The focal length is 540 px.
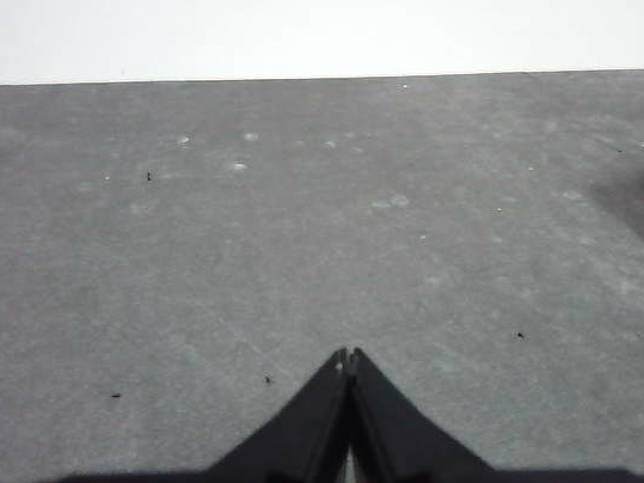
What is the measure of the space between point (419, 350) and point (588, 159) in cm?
33.9

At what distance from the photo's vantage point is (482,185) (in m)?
0.475

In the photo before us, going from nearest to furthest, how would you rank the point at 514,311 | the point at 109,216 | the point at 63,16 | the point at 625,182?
the point at 514,311 < the point at 109,216 < the point at 625,182 < the point at 63,16

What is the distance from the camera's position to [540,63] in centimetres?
79.5

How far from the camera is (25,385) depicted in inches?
10.84

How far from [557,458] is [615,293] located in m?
0.149

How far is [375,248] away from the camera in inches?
15.21

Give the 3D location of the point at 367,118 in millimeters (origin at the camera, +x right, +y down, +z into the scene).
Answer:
(51, -138, 613)

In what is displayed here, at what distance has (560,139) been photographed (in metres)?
0.572

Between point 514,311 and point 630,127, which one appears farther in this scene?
point 630,127

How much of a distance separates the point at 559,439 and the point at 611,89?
63.5 centimetres

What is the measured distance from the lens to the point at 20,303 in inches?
12.99

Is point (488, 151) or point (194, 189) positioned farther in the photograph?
point (488, 151)

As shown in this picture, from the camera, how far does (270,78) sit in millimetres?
734

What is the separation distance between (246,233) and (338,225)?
6.9cm

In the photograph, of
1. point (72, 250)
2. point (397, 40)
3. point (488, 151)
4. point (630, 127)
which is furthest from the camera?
point (397, 40)

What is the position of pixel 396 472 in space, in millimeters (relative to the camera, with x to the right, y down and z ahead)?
(11, 33, 77)

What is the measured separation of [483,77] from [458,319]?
54.7cm

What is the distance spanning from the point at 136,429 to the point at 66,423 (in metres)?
0.033

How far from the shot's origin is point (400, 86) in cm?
71.8

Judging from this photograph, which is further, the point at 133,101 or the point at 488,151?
the point at 133,101

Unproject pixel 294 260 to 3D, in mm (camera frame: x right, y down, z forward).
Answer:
(-19, 13, 371)

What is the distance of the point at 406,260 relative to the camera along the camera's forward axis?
1.225 ft
